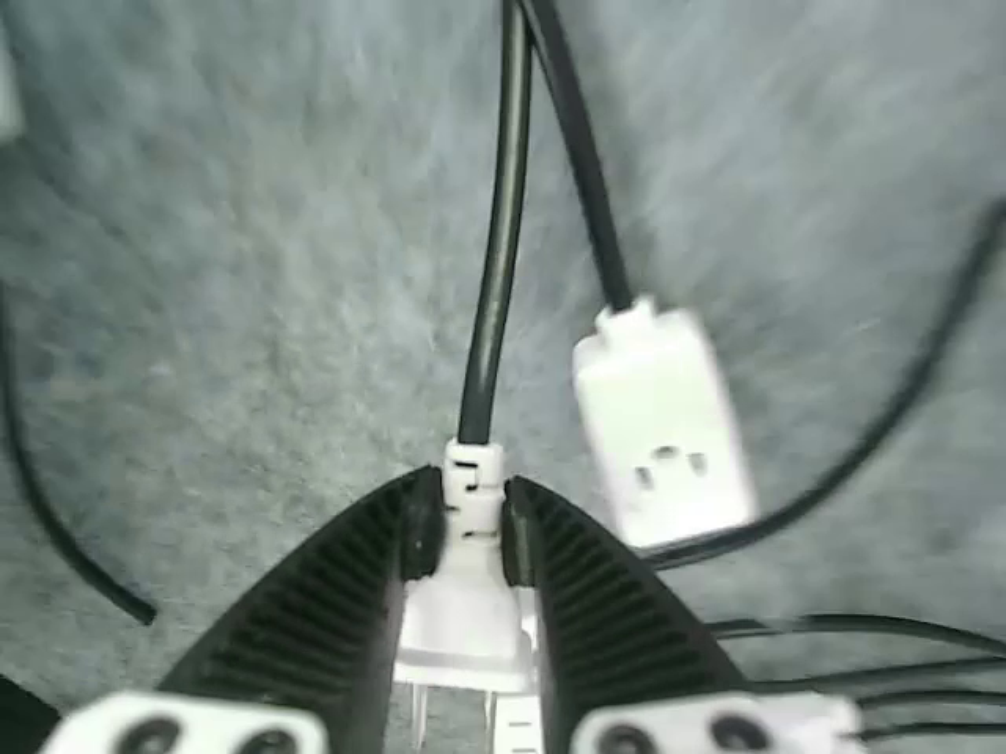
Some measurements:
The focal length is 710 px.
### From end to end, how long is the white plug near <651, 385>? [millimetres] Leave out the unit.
52

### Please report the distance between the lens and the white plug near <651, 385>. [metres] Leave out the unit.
0.140

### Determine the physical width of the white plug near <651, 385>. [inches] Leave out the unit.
1.2

